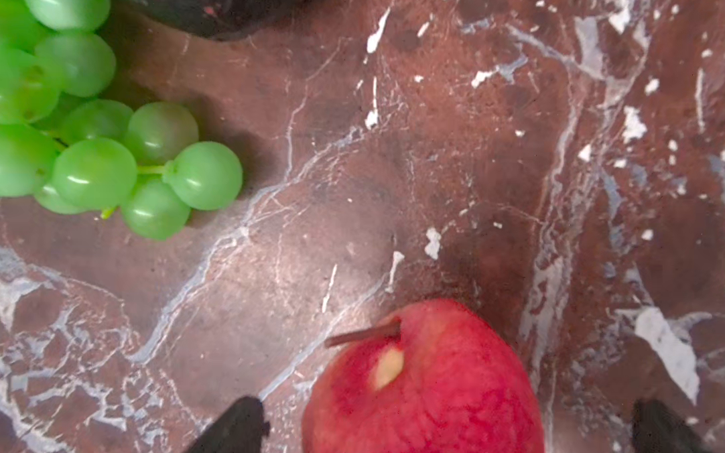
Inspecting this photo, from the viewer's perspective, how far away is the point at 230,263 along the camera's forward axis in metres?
0.16

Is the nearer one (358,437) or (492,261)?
(358,437)

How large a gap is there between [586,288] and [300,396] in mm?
95

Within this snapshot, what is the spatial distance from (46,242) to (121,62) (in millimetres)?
64

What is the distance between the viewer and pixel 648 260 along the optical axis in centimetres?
12.2

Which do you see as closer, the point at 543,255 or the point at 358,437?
the point at 358,437

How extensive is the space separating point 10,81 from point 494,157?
0.13m

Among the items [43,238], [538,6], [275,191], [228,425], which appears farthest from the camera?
[43,238]

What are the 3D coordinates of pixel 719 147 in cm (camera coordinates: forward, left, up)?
(11.2, -10.1, 2.0)

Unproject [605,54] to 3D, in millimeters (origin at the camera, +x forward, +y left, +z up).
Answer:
(118, -71, 47)

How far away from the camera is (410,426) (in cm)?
9.3

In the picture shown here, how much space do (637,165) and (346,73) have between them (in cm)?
9.2

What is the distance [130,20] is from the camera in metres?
0.16

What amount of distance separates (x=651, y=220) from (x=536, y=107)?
0.04 meters

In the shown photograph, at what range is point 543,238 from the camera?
0.426 ft

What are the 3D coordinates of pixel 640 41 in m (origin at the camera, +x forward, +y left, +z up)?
(0.114, -0.080, 0.050)

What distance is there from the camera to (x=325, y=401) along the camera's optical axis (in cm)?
11.0

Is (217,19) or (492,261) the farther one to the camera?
(492,261)

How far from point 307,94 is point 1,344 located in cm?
13.8

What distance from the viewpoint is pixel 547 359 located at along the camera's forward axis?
0.13m

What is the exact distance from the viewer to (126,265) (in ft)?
0.56

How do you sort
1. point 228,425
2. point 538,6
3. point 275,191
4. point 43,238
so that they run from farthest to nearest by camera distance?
point 43,238
point 275,191
point 538,6
point 228,425

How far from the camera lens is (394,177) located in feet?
0.46
